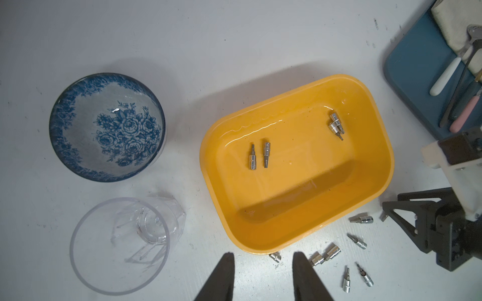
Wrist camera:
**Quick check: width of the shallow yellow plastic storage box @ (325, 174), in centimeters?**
It's about 16.6 cm across.

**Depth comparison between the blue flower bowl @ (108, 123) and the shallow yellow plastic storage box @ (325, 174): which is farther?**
My answer is the shallow yellow plastic storage box.

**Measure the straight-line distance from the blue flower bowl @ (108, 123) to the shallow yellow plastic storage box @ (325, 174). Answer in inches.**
The distance is about 13.0 in.

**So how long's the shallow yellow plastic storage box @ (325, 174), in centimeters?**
25.7 cm end to end.

